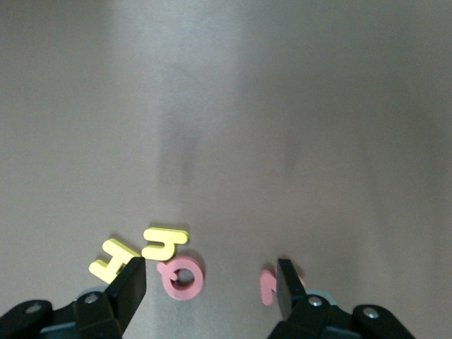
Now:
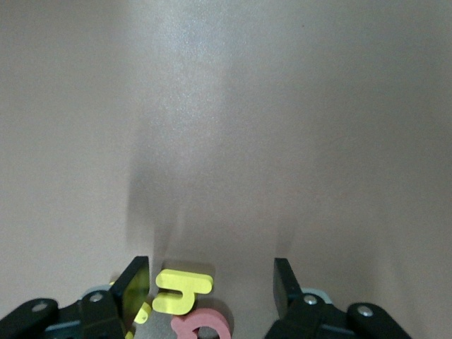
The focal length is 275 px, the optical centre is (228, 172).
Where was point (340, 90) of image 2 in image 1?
[283, 84]
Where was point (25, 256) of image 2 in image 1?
[42, 221]
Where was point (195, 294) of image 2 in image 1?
[175, 244]
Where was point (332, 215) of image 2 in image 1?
[279, 181]
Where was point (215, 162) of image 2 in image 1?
[187, 143]
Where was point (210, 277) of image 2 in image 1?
[187, 232]
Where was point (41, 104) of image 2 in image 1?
[48, 101]
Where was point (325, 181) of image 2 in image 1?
[273, 155]
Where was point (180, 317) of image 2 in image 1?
[163, 262]
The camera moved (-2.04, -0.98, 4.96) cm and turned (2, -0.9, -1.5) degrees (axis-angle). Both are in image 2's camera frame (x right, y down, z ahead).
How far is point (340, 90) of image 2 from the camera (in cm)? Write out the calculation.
In image 1: (283, 84)
Lens distortion: small
Without the rotation = (283, 84) rotated by (-2, 0.9, 1.5) degrees = (289, 96)
Disparity in x = 289 - 340 = -51 px
Pixels from centre = 289 - 228 = 61 px
Depth = (focal length * move right - pixels from centre * move ahead) / disparity = (275 * (-2.04) - 61 * 4.96) / (-51) = (-561 - 302.56) / (-51) = -863.56 / (-51) = 16.9 cm
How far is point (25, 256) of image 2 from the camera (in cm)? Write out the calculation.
In image 1: (42, 221)
Lens distortion: small
Without the rotation = (42, 221) rotated by (-2, 0.9, 1.5) degrees = (46, 226)
Disparity in y = 226 - 256 = -30 px
Pixels from centre = 226 - 172 = 54 px
Depth = (focal length * move down - pixels from centre * move ahead) / disparity = (275 * (-0.98) - 54 * 4.96) / (-30) = (-269.5 - 267.84) / (-30) = -537.34 / (-30) = 17.9 cm
